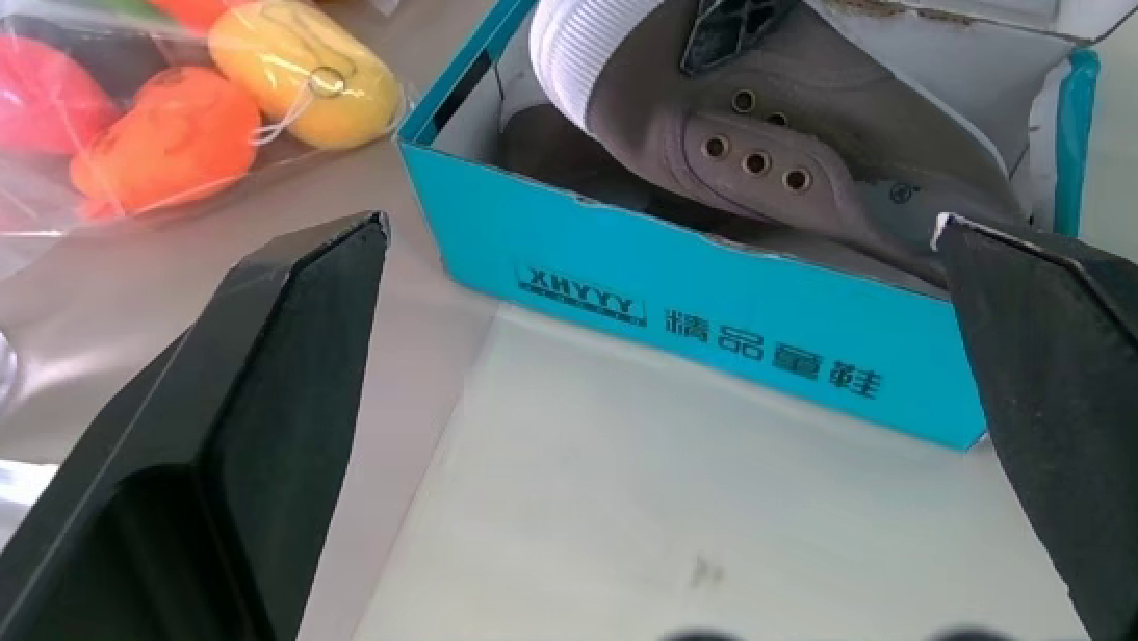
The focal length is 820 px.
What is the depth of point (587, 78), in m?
0.23
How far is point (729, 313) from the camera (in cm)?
26.7
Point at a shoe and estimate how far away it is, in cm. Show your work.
Location: (802, 136)
Edges: (715, 207), (833, 30)
Apparent span = sqrt((833 - 715)**2 + (207 - 30)**2) = 213 px
Real span ~ 6.1 cm
Depth = focal length * real span / apparent span = 820 * 6.1 / 213 = 23.5 cm
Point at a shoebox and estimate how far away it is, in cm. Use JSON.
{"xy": [826, 334], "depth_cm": 25.4}
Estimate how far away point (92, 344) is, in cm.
34.1
